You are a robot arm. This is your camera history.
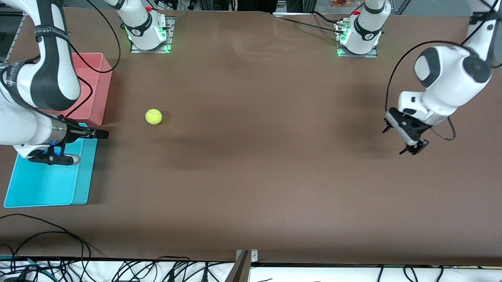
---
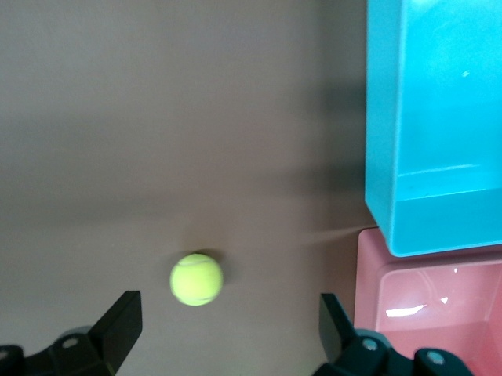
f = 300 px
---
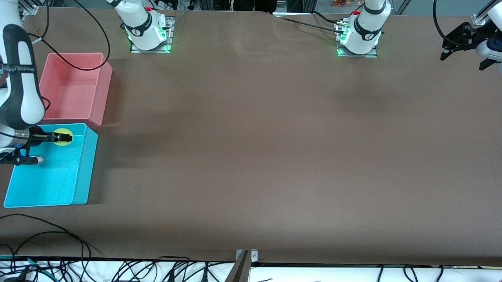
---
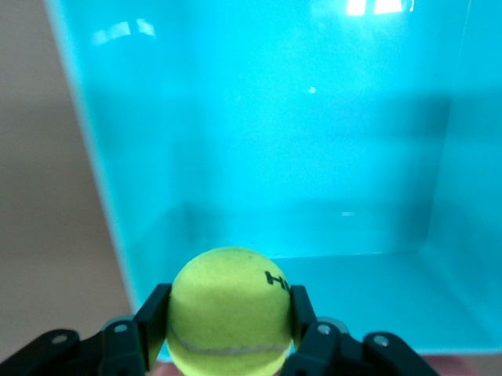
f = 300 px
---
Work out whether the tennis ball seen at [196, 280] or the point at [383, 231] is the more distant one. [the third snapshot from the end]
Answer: the tennis ball seen at [196, 280]
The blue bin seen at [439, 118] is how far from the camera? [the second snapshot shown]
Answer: approximately 36.3 centimetres
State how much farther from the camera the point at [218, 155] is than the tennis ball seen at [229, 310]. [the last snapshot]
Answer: approximately 13.3 centimetres
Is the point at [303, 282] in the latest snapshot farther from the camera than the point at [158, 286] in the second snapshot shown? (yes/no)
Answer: no
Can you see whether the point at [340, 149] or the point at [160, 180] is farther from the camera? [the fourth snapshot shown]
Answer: the point at [340, 149]
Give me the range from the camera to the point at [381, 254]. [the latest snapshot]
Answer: approximately 29.0 centimetres
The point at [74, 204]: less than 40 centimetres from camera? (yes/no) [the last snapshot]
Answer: yes
